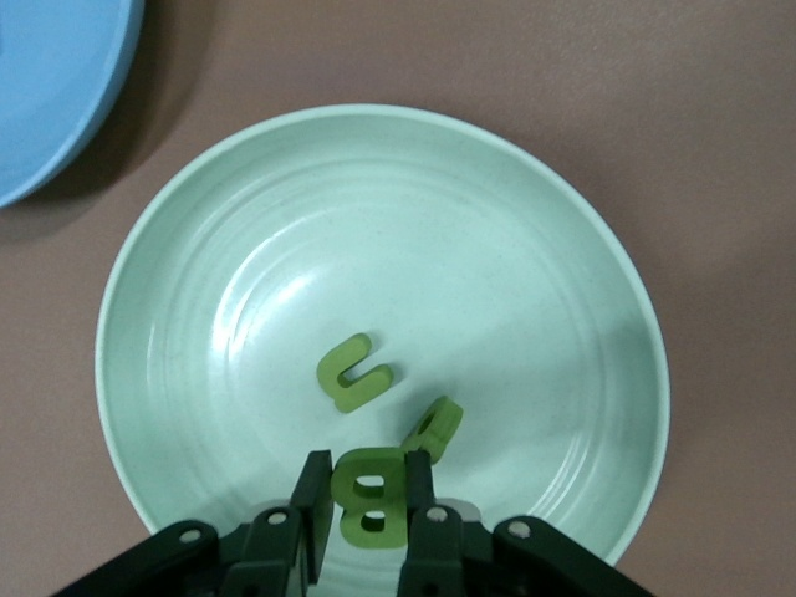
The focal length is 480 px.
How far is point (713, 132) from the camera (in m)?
0.156
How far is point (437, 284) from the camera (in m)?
0.174
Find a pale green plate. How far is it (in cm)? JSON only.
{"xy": [402, 226], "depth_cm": 17.2}
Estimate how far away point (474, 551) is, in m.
0.109
